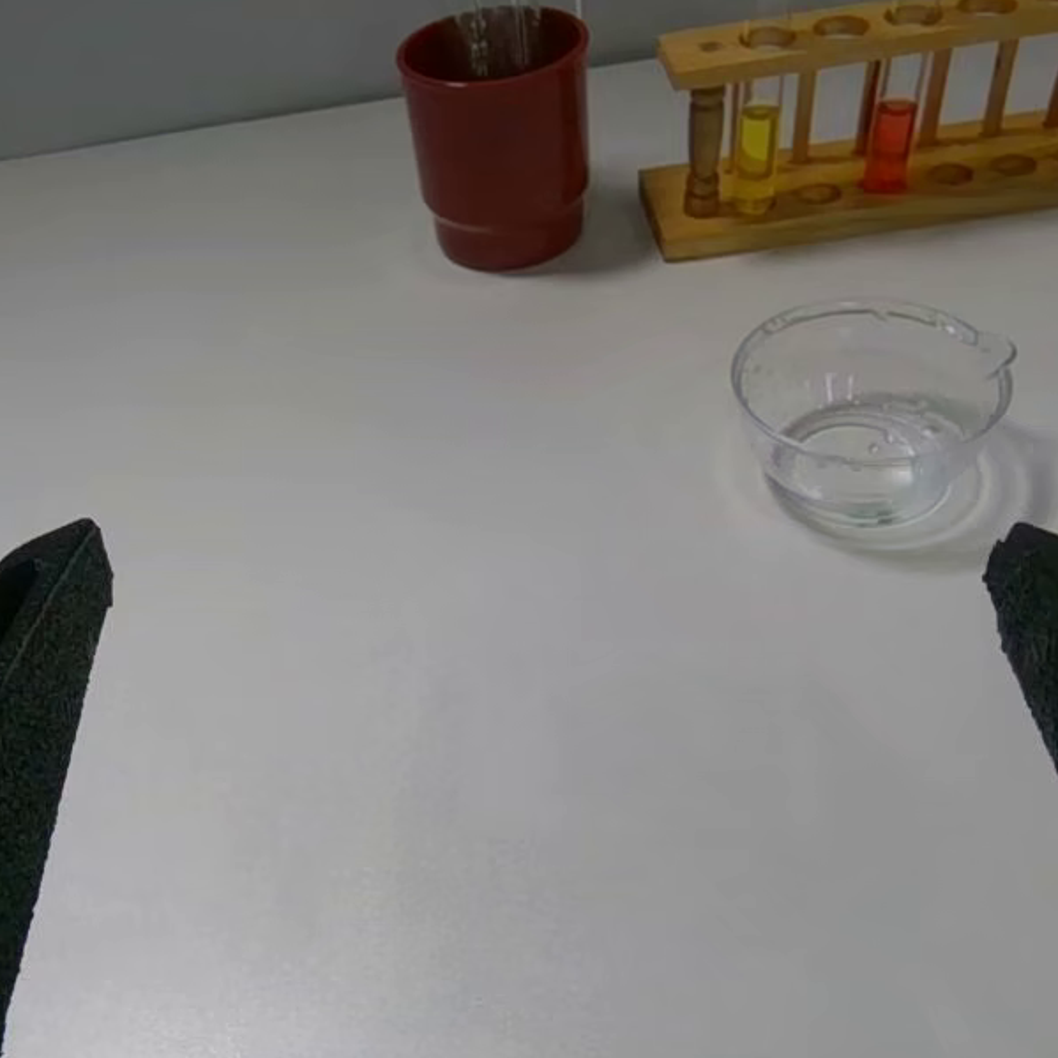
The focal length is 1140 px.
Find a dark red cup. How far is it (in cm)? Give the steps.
Pixel: (495, 124)
Endpoints: (415, 149), (585, 133)
Size in pixels = √((585 - 415)² + (149 - 133)²) = 171 px
True size ≈ 7.3 cm
Distance = focal length · true size / size in pixels = 1140 · 7.3 / 171 = 48.7 cm
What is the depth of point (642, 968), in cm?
28.5
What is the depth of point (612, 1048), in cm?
27.3
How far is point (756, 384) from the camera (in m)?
0.41
